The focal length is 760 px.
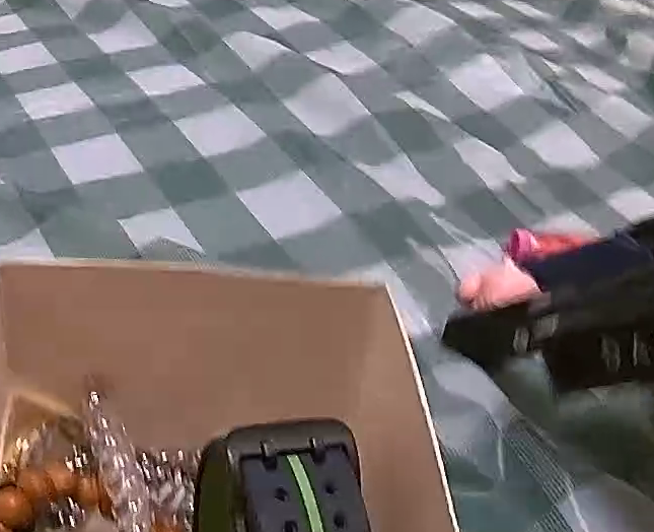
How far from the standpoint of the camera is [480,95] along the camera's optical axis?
0.418 meters

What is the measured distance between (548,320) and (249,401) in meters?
0.087

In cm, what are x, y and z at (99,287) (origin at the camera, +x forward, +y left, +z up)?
(17.8, 5.5, -0.5)

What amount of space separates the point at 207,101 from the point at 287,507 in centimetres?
26.6

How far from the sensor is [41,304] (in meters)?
0.178

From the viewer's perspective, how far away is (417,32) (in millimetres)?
442

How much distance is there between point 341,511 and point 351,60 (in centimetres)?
33.6

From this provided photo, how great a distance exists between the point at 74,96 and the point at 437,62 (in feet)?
0.676

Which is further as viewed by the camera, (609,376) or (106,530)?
(609,376)

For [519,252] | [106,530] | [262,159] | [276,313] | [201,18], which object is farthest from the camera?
[201,18]

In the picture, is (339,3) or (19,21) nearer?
(19,21)

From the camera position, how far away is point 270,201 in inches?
12.01

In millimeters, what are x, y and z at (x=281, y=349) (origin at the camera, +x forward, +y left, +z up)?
(188, 11, -21)

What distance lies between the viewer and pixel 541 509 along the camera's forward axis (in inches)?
7.84

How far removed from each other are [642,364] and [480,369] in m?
0.075

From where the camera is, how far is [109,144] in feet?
1.057

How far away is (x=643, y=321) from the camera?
172 mm

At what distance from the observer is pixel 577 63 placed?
48.4 centimetres

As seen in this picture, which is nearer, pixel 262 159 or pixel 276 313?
pixel 276 313

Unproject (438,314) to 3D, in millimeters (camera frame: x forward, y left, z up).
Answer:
(267, -40, -16)

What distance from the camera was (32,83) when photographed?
362 mm

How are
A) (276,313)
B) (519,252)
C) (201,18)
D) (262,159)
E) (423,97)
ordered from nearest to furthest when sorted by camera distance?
(276,313) → (519,252) → (262,159) → (423,97) → (201,18)

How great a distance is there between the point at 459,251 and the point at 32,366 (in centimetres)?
17.6
